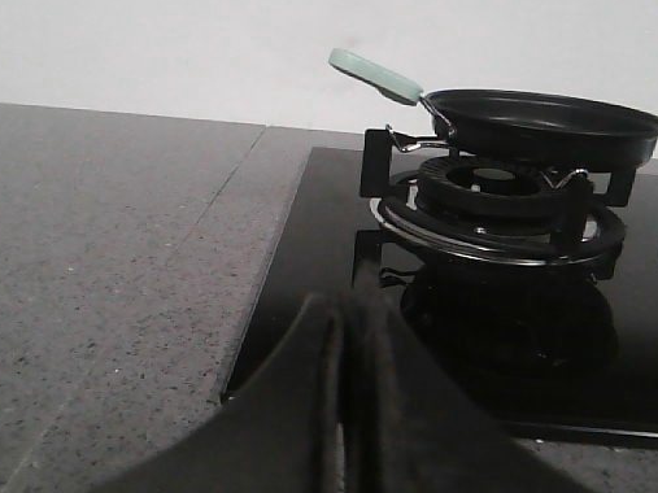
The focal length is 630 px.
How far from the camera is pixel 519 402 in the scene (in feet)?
0.895

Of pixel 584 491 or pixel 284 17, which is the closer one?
pixel 584 491

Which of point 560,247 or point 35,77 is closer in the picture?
point 560,247

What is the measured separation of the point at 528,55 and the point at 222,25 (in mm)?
341

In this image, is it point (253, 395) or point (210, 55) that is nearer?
point (253, 395)

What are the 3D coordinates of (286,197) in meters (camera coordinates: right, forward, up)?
(-0.034, 0.506, 0.039)

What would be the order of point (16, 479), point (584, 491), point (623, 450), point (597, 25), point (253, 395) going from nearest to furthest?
point (584, 491) < point (253, 395) < point (16, 479) < point (623, 450) < point (597, 25)

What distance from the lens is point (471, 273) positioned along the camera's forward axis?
384 mm

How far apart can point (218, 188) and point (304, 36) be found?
0.264 meters

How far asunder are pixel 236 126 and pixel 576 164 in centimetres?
43.7

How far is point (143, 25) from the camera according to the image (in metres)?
0.700

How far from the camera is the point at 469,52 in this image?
688 mm

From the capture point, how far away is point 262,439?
0.234ft

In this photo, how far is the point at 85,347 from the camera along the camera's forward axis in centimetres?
29.9

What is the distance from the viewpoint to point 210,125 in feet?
2.348

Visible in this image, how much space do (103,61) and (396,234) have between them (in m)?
0.465

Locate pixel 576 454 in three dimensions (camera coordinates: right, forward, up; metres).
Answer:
(0.095, 0.249, -0.079)

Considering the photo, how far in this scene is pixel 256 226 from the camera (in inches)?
17.58

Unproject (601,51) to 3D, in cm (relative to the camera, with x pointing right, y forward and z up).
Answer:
(30.0, 67.8, 21.5)

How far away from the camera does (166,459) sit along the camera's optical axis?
66 millimetres

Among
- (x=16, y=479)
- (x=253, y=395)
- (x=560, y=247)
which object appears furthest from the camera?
(x=560, y=247)

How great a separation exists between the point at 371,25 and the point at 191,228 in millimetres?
368
